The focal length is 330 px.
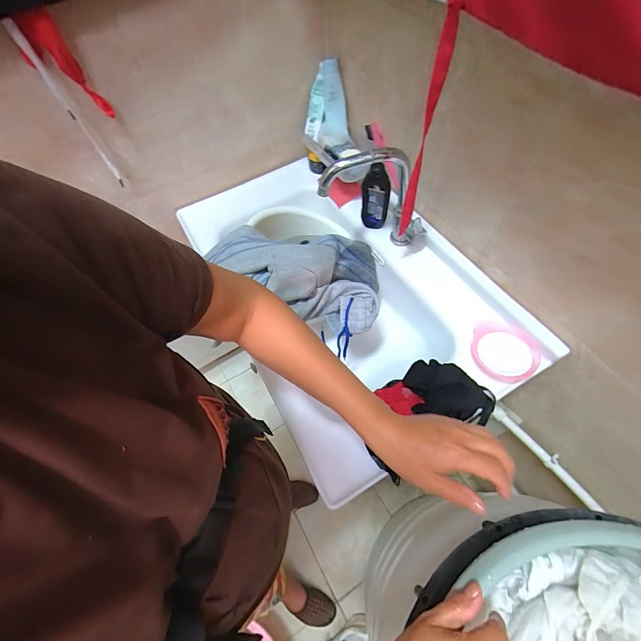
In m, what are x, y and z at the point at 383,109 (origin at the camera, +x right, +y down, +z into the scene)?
(0.142, -0.475, 0.736)

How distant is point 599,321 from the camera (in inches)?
20.14

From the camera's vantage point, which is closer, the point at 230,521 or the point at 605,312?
the point at 230,521

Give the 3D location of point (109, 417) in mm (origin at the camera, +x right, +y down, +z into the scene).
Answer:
(-141, 65, 219)

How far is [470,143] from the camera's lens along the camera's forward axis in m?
0.585

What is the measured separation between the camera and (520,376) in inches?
22.81

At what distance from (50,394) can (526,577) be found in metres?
0.487

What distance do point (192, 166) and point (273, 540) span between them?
2.642 ft

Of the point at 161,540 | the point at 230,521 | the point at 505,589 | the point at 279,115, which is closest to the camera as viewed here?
the point at 161,540

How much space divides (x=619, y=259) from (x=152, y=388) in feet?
1.925

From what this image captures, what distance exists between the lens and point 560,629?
337 millimetres

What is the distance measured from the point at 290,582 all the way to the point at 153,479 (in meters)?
1.121

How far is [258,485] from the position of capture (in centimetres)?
36.8

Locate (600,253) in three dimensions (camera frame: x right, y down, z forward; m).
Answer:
(0.396, -0.094, 0.462)

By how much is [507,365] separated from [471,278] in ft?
0.671

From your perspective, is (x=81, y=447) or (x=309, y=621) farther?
(x=309, y=621)

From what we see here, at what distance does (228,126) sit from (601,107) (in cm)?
72.4

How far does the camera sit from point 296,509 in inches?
46.51

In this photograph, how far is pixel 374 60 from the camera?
0.629 metres

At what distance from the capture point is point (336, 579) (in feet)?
3.606

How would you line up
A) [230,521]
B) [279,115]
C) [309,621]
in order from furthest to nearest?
[309,621]
[279,115]
[230,521]

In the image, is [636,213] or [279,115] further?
[279,115]

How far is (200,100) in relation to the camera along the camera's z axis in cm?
71.9
